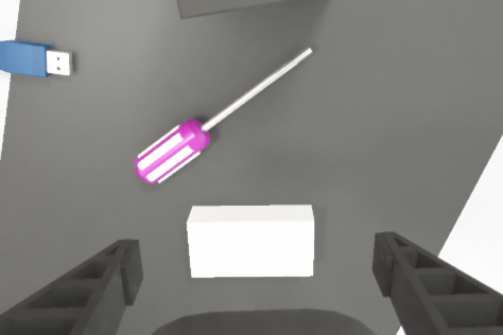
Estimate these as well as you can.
> The screwdriver, left or right of the fingertips, and how much?
left: 32 mm
> The box near (250, 241), left or right of the fingertips, and how much?
left: 4 mm
> The USB stick, left or right of the fingertips, and how much?
left: 119 mm
